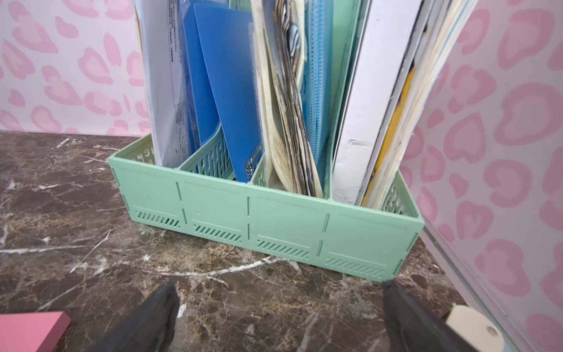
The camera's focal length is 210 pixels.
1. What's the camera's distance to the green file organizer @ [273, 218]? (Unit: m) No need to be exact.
0.22
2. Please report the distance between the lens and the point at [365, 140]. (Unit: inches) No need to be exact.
10
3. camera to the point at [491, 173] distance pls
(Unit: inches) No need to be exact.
12
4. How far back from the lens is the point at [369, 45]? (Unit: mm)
196
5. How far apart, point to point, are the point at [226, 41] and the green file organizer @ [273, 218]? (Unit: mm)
214
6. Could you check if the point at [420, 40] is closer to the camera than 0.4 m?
Yes.
